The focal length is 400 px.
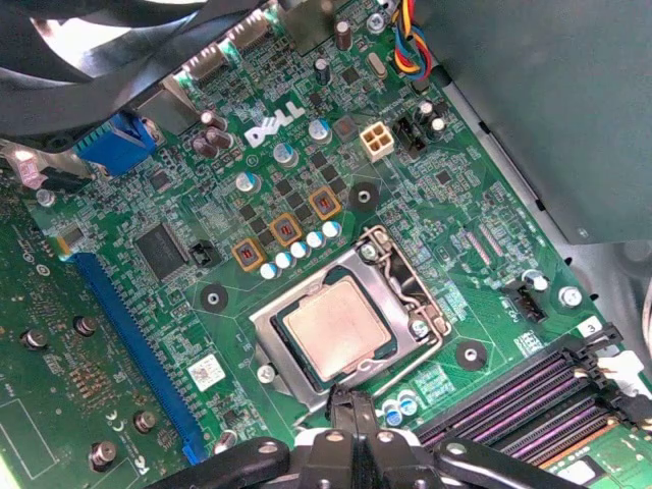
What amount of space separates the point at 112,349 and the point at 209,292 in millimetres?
42

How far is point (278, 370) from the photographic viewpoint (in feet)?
0.53

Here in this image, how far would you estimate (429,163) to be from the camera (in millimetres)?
162

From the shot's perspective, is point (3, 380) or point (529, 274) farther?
point (529, 274)

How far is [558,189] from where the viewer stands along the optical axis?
0.480ft

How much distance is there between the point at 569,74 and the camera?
4.15 inches

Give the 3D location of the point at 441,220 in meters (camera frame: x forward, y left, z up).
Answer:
(0.161, -0.046, 0.012)

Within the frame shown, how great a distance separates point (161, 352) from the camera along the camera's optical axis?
171 mm

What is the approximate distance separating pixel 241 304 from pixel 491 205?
0.357ft

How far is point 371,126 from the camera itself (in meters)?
0.15

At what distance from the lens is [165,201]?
0.564 ft

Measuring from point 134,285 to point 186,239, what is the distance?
30mm

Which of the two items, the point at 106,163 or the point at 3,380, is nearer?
the point at 3,380

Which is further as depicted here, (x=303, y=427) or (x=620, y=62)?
(x=303, y=427)

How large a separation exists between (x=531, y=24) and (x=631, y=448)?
5.32 inches

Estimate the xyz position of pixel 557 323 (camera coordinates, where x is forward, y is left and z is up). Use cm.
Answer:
(15.6, -9.0, -2.9)

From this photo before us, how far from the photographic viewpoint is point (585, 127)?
11.3 cm
